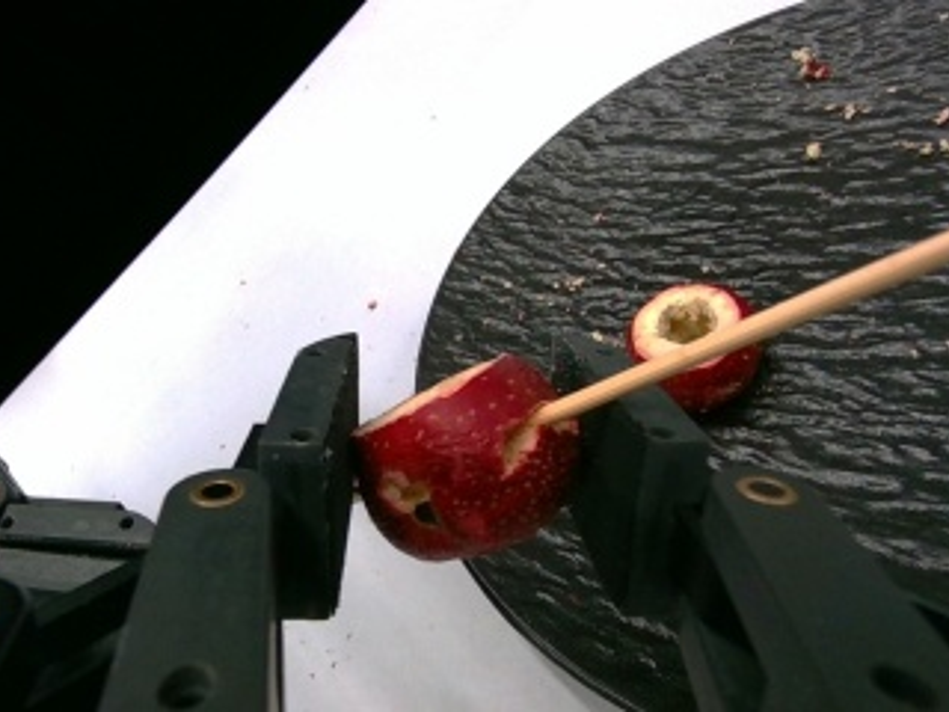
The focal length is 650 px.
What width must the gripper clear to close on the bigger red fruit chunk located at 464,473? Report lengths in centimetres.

It's about 2.6 centimetres across.

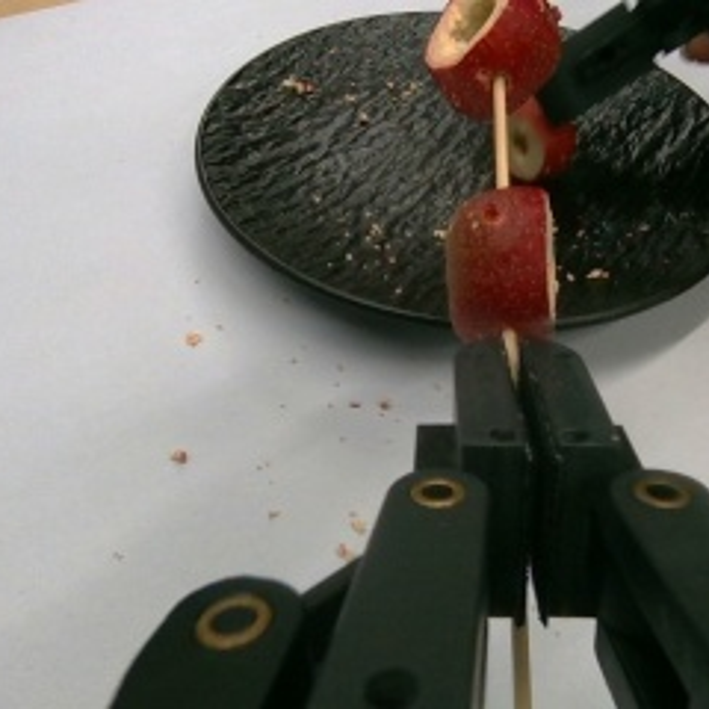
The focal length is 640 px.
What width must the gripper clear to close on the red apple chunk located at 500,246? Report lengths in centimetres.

It's about 1.8 centimetres across.

